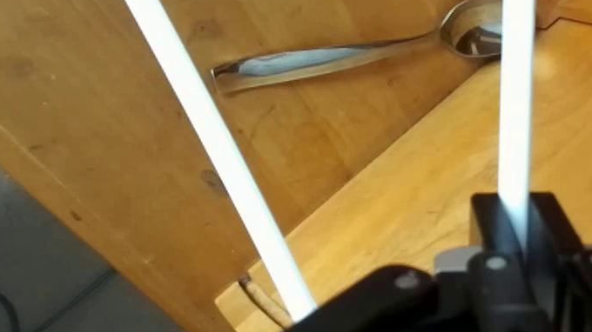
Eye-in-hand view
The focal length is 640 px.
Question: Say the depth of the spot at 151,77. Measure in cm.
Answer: 32.8cm

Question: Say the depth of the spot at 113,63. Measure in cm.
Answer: 31.8cm

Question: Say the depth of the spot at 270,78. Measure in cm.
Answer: 34.8cm

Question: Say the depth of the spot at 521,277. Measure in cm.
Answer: 11.6cm

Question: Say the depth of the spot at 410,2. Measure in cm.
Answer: 37.2cm

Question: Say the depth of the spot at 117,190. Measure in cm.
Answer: 34.1cm

